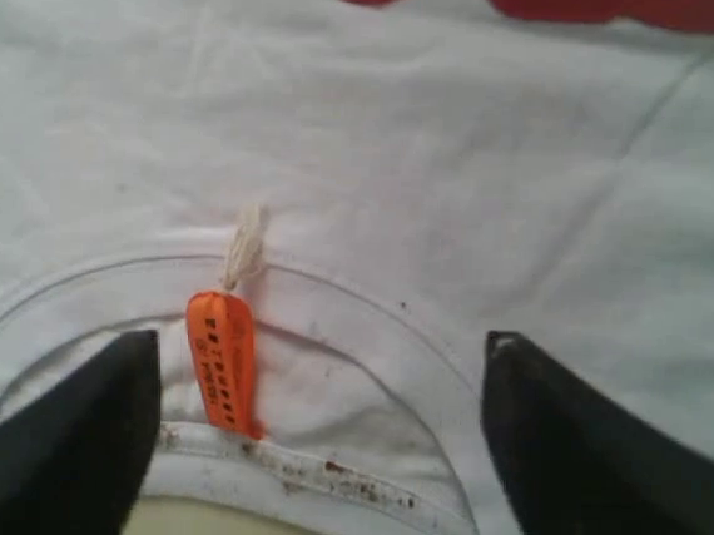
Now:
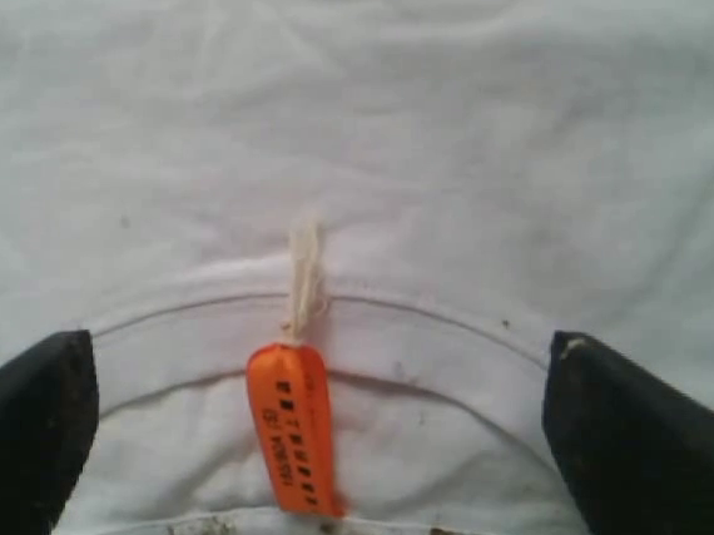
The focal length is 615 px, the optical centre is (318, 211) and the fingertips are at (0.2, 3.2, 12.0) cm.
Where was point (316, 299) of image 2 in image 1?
[250, 264]
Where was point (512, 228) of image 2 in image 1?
[415, 230]
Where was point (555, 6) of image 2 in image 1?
[464, 55]
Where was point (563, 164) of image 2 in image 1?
[459, 184]
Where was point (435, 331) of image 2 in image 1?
[345, 303]
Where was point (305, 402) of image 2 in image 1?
[227, 339]
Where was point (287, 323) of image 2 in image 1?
[221, 277]
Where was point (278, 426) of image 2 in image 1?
[206, 354]
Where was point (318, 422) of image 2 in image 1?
[243, 360]
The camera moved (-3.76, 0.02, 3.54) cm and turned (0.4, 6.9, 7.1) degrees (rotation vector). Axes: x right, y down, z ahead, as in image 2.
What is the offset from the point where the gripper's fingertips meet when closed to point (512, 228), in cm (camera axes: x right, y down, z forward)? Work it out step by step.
Same point in image 1: (415, 230)
Lens distortion: small
Without the rotation = (415, 230) rotated by (-0.4, -6.9, -7.1) degrees = (342, 227)
Disparity in x = 342 − 512 = -170 px
Pixels from centre = 342 − 318 = 24 px
Depth = (focal length × move right − pixels from centre × move ahead) / disparity = (615 × (-3.76) − 24 × 3.54) / (-170) = (-2312.4 − 84.96) / (-170) = -2397.36 / (-170) = 14.1 cm
Right of the camera = (x − centre x) × depth / focal length = (512 − 318) × 14.1 / 615 = 4.4 cm
Down from the camera = (y − centre y) × depth / focal length = (228 − 211) × 14.1 / 615 = 0.4 cm
From the fingertips = (right, down, depth) − fingertips = (4.4, 0.4, 14.1) − (0.2, 3.2, 12.0) = (4.2, -2.8, 2.1) cm
Between the fingers? no
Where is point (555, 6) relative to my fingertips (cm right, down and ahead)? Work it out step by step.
Same point in image 1: (464, 55)
Lens distortion: small
Without the rotation = (464, 55) rotated by (-0.4, -6.9, -7.1) degrees = (368, 51)
Disparity in x = 368 − 555 = -187 px
Pixels from centre = 368 − 318 = 50 px
Depth = (focal length × move right − pixels from centre × move ahead) / disparity = (615 × (-3.76) − 50 × 3.54) / (-187) = (-2312.4 − 177) / (-187) = -2489.4 / (-187) = 13.3 cm
Right of the camera = (x − centre x) × depth / focal length = (555 − 318) × 13.3 / 615 = 5.1 cm
Down from the camera = (y − centre y) × depth / focal length = (6 − 211) × 13.3 / 615 = -4.4 cm
From the fingertips = (right, down, depth) − fingertips = (5.1, -4.4, 13.3) − (0.2, 3.2, 12.0) = (4.9, -7.6, 1.3) cm
Between the fingers? no
